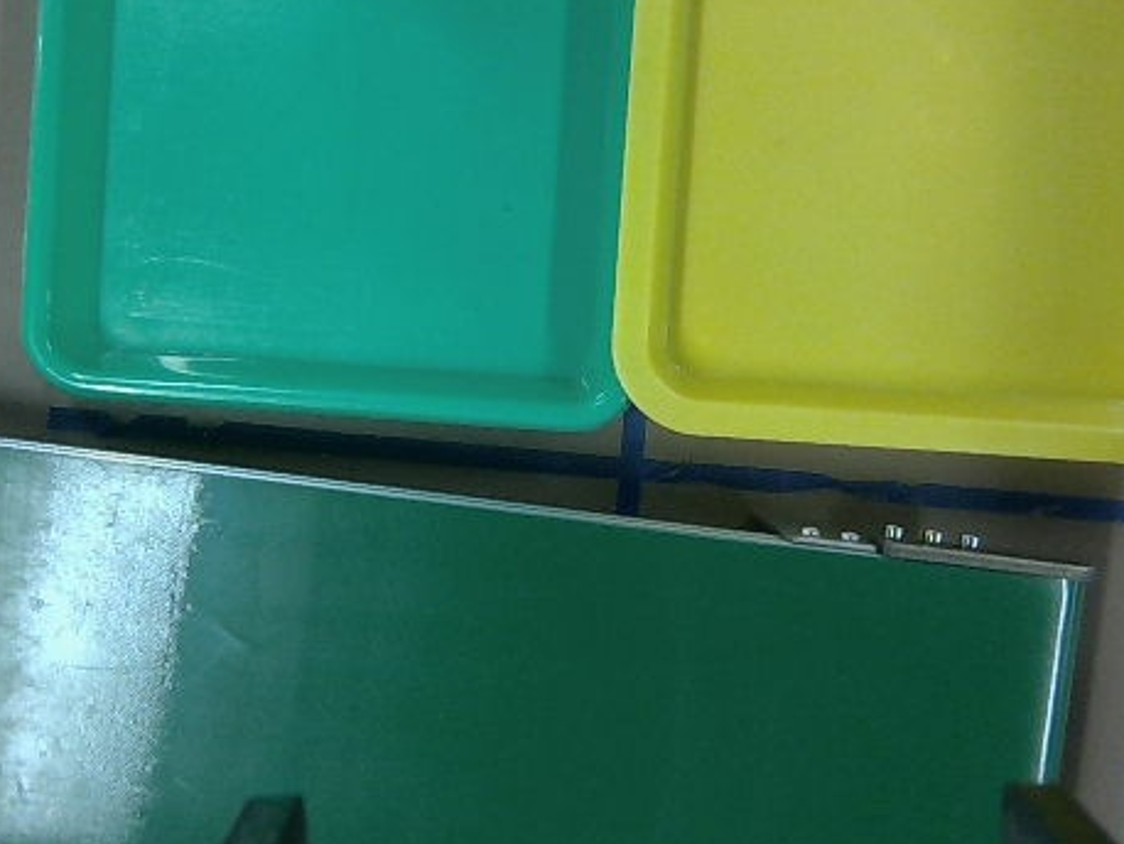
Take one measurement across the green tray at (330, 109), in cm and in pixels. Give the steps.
Actual size ≈ 23.8 cm
Opposite edges: (37, 101), (623, 123)
Size in pixels = sqrt((623 - 37)^2 + (123 - 101)^2) = 586 px
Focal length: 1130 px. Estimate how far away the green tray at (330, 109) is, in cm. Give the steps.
Depth = focal length * actual size / size in pixels = 1130 * 23.8 / 586 = 45.9 cm
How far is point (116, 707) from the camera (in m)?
0.42
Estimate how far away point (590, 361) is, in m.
0.48
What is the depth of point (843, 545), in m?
0.42
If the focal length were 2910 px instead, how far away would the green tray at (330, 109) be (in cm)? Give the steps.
Depth = focal length * actual size / size in pixels = 2910 * 23.8 / 586 = 118.2 cm
